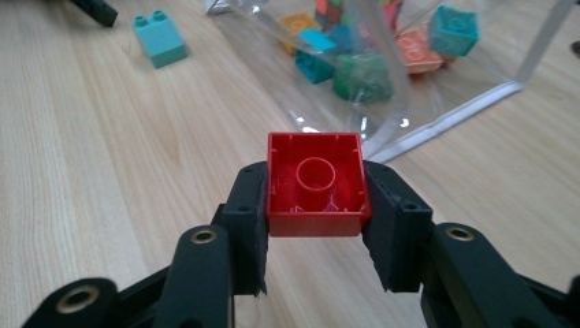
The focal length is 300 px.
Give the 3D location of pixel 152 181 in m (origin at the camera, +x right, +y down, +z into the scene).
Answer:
(-0.089, 0.011, 0.193)

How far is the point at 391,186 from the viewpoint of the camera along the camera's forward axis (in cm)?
8.2

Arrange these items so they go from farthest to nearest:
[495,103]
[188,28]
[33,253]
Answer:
[188,28]
[495,103]
[33,253]

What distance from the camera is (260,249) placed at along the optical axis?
3.03 inches

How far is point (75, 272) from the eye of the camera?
158 mm

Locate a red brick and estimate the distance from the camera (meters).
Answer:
(316, 179), 0.108 meters

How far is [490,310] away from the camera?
47mm

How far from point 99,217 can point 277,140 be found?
0.442 feet

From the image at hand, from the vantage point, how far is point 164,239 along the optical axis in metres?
0.17

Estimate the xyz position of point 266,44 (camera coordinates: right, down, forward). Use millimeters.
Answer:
(-23, -115, 285)

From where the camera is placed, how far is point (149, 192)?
188 millimetres

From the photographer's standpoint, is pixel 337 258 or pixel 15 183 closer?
pixel 337 258

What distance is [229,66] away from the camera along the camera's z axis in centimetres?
26.5

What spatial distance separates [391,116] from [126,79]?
21.8cm

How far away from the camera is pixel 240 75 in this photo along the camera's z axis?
257mm

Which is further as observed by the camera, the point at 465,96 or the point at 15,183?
the point at 465,96

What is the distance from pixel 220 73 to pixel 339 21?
0.373ft

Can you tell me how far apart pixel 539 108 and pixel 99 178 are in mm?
338
